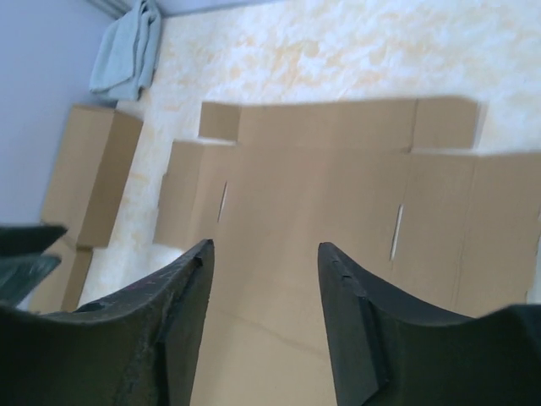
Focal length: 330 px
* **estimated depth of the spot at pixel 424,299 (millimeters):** 330
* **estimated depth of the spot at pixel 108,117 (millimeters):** 613
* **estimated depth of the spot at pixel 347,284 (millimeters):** 96
